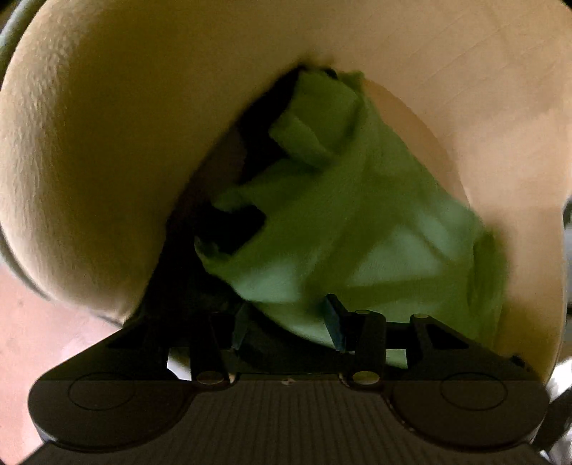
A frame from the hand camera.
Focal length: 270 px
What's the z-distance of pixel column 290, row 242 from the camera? approx. 141 mm
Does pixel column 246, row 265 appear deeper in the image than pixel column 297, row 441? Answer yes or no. yes
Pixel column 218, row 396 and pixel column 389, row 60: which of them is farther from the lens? pixel column 389, row 60
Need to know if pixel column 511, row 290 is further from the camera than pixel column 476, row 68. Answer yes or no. yes
